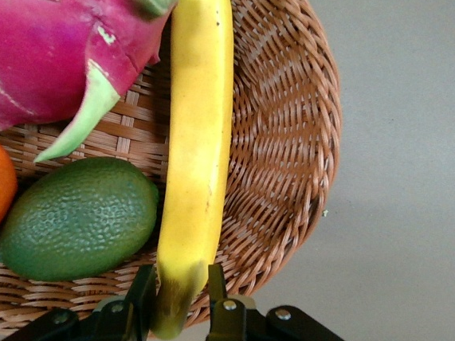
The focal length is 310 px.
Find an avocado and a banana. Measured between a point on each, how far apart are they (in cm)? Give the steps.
Avocado: at (76, 217), depth ≈ 15.2 cm
Banana: at (195, 151), depth ≈ 17.9 cm
Difference across the image ≈ 6.8 cm
Depth difference = 17.9 − 15.2 = 2.7 cm
Straight-line distance = √(difference across the image² + depth difference²) = √(6.8² + 2.7²) = 7.3 cm
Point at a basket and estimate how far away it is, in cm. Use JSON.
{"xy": [279, 136], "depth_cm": 20.9}
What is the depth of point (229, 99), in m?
0.179
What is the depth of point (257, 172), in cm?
22.1
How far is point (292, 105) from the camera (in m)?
0.196
